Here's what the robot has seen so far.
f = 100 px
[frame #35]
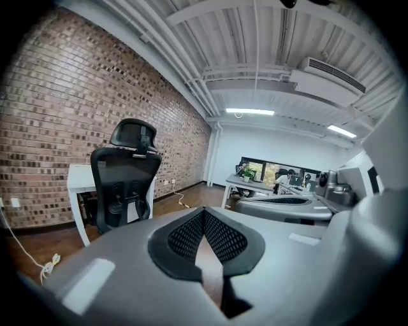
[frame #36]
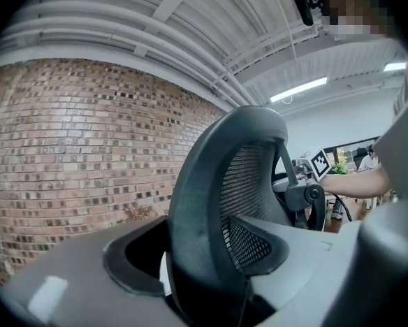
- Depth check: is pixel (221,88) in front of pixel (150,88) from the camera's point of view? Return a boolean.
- false
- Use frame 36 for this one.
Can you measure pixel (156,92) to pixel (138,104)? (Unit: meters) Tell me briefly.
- Just about 0.29 m.
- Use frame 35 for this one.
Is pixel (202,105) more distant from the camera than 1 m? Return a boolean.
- true
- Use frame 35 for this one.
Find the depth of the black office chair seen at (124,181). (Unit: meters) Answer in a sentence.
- It's about 0.53 m away.
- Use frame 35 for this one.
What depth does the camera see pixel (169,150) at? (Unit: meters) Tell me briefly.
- About 1.93 m from the camera.
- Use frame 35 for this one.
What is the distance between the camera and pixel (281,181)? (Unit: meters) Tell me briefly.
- Somewhere near 2.32 m.
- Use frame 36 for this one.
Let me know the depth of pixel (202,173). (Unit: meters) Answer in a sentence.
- Pixel (202,173) sits about 0.08 m away.
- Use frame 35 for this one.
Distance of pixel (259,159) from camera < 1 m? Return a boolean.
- false
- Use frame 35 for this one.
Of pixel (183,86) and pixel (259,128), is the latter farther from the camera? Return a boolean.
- true
